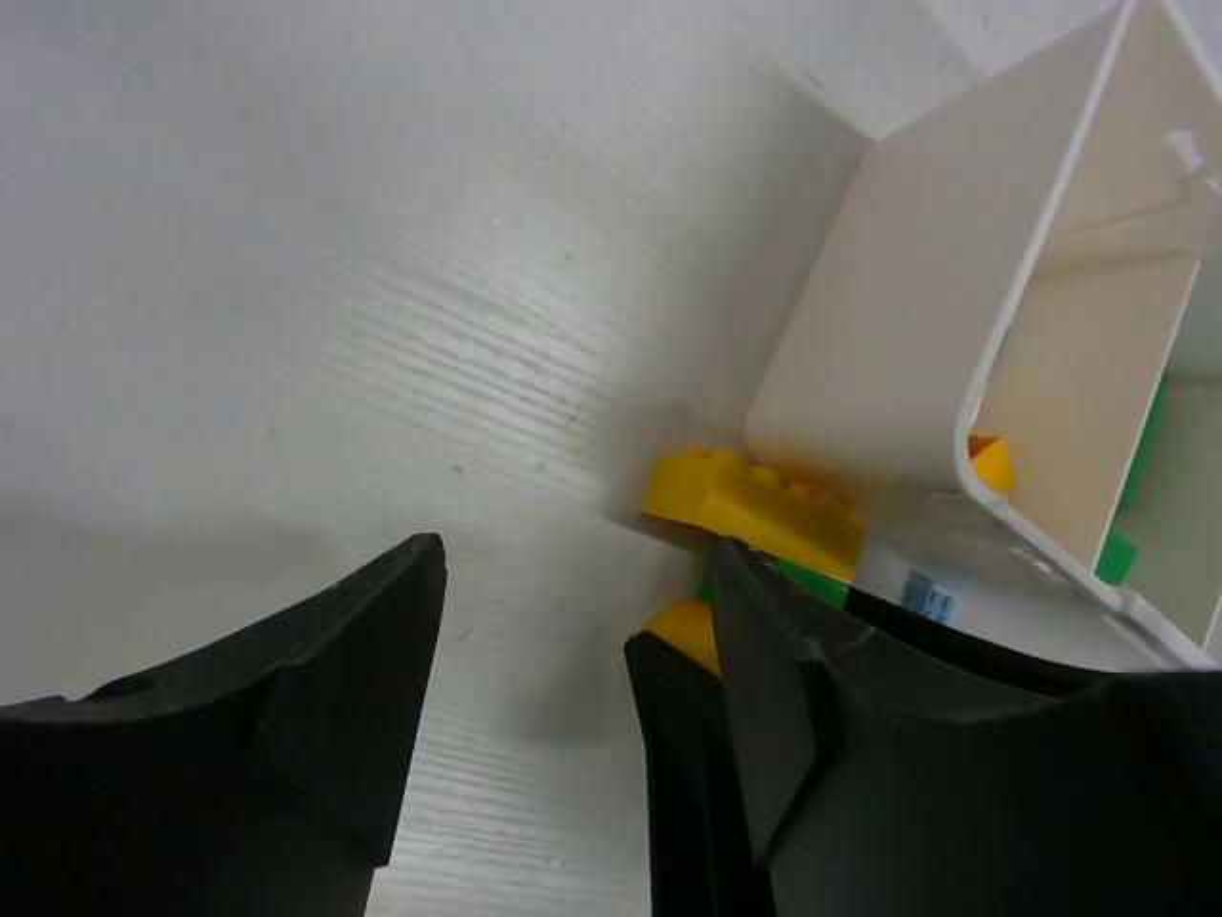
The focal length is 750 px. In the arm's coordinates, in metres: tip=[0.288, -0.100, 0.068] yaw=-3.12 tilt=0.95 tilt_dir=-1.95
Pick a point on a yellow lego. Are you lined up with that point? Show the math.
Yellow lego: pixel (701, 488)
Going straight down, the gripper lands at: (482, 520)
Offset right in the image ≈ 0.054 m
Offset up in the image ≈ 0.009 m
Image right, in the arm's axes = (cos(yaw), sin(yaw)) = (cos(-3.12), sin(-3.12)) = (-1.000, -0.022)
Image up, in the arm's axes = (-sin(yaw), cos(yaw)) = (0.022, -1.000)
Move = offset right × image right + offset up × image up = 0.054 × (-1.000, -0.022) + 0.009 × (0.022, -1.000) = (-0.054, -0.010) m
Target = tip + move = (0.288, -0.100) + (-0.054, -0.010) = (0.234, -0.110) m
Distance to move = √((-0.054)² + (-0.010)²) = 0.055 m
Lined up (within 0.02 m)? 0.055 ≥ 0.02, so no
